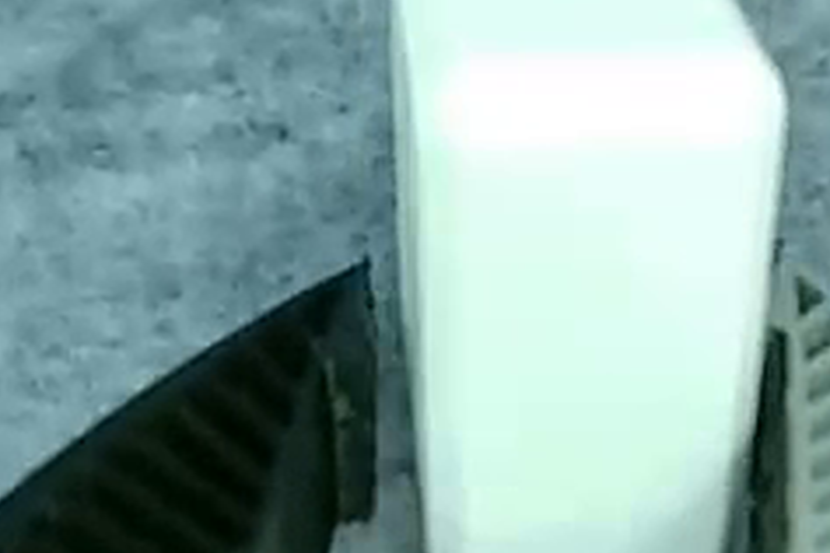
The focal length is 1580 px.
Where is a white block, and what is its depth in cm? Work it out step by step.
Location: (590, 110)
Edges: (406, 299), (766, 285)
Size in pixels = sqrt((766 - 406)^2 + (299 - 285)^2) = 360 px
True size: about 2.3 cm
Depth = focal length * true size / size in pixels = 1580 * 2.3 / 360 = 10.1 cm
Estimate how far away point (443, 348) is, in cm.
10.1
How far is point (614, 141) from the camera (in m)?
0.093
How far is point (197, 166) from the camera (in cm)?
12.3
